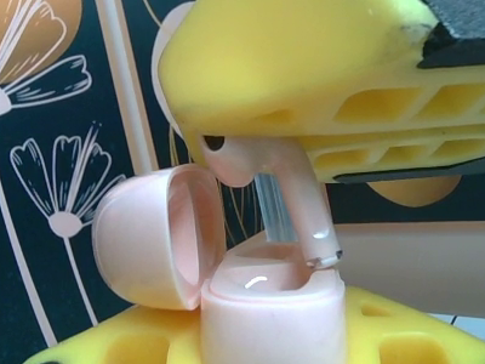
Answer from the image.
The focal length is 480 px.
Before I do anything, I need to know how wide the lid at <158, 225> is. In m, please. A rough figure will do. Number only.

0.02

